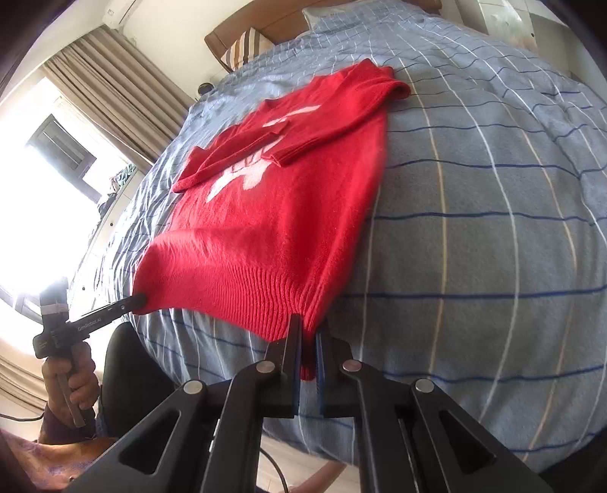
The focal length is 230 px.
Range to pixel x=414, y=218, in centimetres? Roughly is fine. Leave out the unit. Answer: 14
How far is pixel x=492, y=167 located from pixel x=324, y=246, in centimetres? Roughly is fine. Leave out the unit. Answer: 15
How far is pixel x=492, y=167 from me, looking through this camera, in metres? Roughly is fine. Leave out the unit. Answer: 0.13
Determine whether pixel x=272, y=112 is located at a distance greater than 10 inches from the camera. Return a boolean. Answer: True
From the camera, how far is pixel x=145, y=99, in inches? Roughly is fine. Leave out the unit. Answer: 57
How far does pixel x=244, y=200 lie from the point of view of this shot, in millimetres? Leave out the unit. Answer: 229
